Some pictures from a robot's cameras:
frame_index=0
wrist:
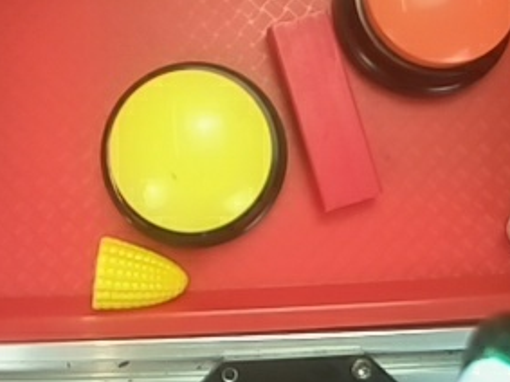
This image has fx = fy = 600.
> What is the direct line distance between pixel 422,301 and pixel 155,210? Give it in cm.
Approximately 13.1 cm.
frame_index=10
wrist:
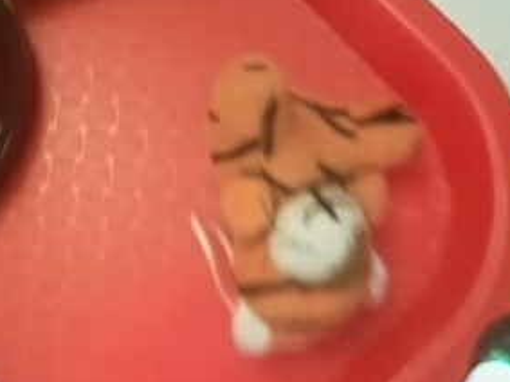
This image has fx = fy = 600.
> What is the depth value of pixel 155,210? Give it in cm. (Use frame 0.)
26.3 cm from the camera.
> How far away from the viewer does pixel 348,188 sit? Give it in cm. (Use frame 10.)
The depth is 12.7 cm.
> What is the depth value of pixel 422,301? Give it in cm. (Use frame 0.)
27.9 cm, roughly.
